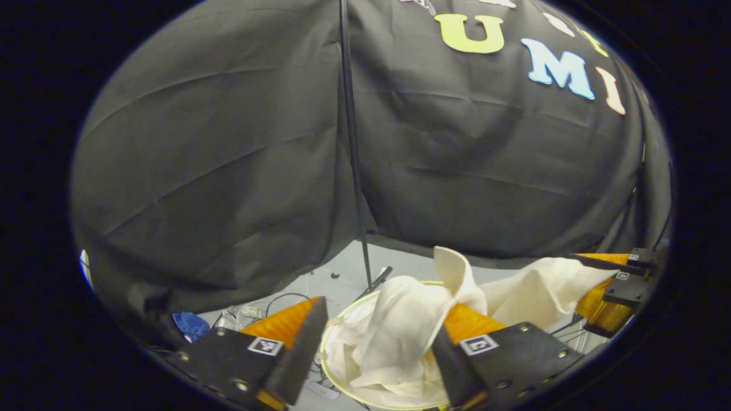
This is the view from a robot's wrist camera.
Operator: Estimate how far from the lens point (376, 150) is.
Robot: 84.0 centimetres
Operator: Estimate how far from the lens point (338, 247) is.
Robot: 102.6 centimetres
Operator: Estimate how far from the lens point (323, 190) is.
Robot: 85.7 centimetres
